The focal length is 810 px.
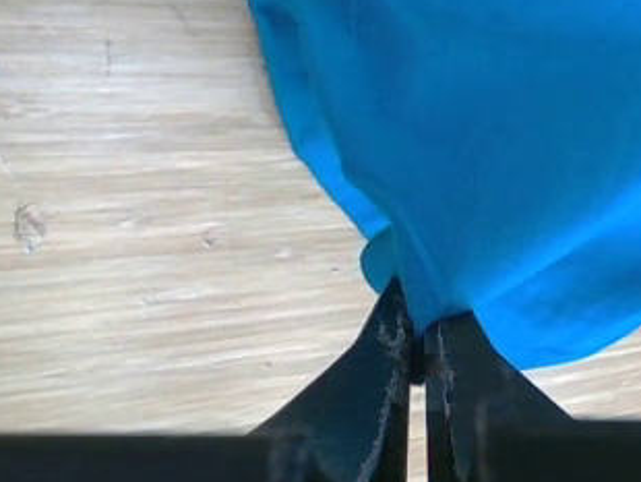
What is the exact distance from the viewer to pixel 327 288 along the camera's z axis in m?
0.270

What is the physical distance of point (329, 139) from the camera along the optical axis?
224mm

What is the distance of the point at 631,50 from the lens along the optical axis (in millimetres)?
223

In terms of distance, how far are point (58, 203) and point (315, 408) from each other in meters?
0.150

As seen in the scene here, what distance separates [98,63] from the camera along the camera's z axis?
0.199 m

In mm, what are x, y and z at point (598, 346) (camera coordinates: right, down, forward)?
(113, 43, 320)

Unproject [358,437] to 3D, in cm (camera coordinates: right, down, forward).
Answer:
(0.4, 1.9, 7.9)

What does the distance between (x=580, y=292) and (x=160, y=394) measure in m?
0.155

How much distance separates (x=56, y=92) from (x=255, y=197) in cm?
6.1

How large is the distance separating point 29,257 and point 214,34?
78mm

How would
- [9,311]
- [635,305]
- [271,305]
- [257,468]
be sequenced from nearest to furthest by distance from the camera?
[257,468] → [9,311] → [271,305] → [635,305]

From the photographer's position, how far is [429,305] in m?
0.127

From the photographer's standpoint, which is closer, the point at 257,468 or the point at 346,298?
the point at 257,468

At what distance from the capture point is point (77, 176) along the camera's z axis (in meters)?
0.217

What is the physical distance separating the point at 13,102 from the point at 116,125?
24 millimetres

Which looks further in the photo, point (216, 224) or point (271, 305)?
point (271, 305)

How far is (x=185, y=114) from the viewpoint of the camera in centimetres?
21.5

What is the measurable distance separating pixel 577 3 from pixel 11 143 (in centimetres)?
15.1

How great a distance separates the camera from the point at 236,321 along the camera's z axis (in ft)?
0.873

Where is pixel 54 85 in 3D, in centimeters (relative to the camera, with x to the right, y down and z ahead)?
(-6.2, -3.7, 20.0)

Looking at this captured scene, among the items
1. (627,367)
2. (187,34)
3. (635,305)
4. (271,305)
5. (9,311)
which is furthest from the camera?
(627,367)

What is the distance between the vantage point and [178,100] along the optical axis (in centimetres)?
21.2

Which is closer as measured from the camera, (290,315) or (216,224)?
(216,224)
